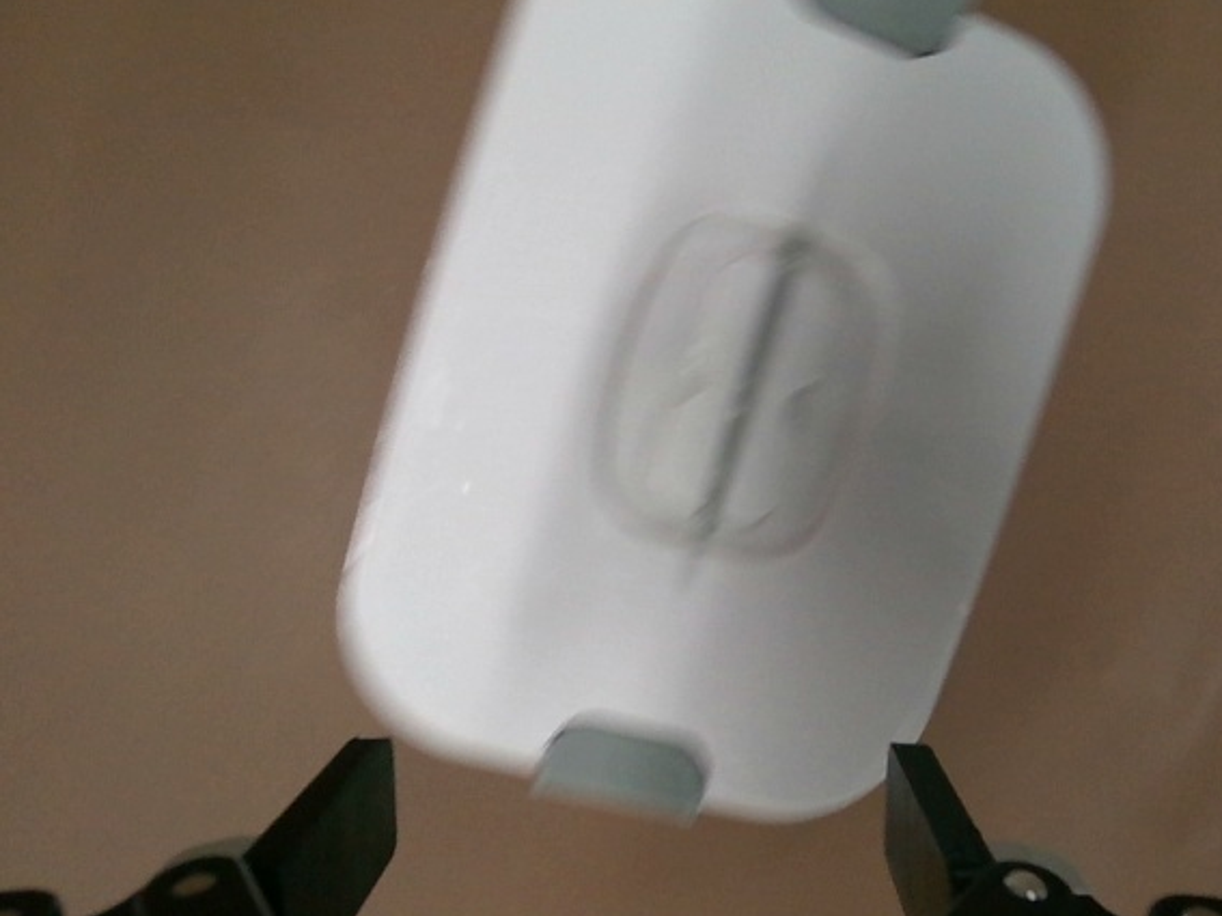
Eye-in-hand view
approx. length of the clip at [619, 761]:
2.5 inches
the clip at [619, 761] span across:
1.1 inches
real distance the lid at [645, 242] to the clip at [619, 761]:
7.7 inches
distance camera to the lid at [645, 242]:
12.1 inches
